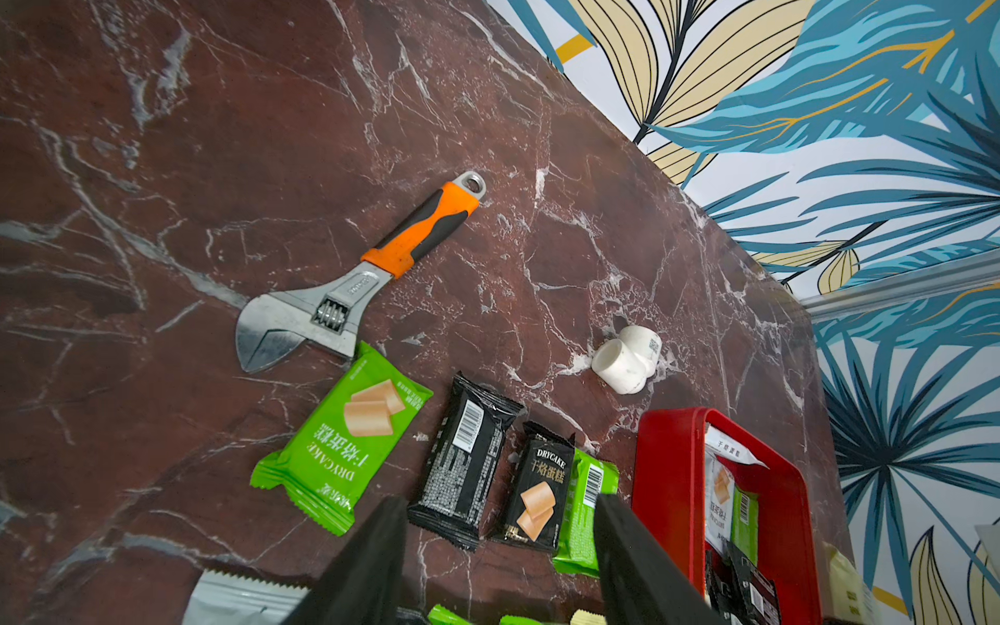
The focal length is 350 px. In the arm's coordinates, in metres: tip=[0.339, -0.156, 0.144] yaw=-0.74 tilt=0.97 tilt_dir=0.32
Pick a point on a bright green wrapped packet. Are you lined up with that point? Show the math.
Bright green wrapped packet: at (346, 438)
Spot straight below the gripper: (372, 478)
Gap right in the picture ≈ -0.015 m
Gap up in the picture ≈ 0.018 m
Picture right, in the arm's axes = (cos(yaw), sin(yaw)) = (cos(-0.74), sin(-0.74)) = (0.738, -0.674)
Picture up, in the arm's axes = (-sin(yaw), cos(yaw)) = (0.674, 0.738)
Move = gap right · picture right + gap up · picture up = -0.015 · (0.738, -0.674) + 0.018 · (0.674, 0.738) = (0.001, 0.023) m
New position = tip + move = (0.339, -0.156) + (0.001, 0.023) = (0.340, -0.133) m
Distance to move = √(0.001² + 0.023²) = 0.023 m
Lined up (within 0.02 m)? 0.023 ≥ 0.02, so no
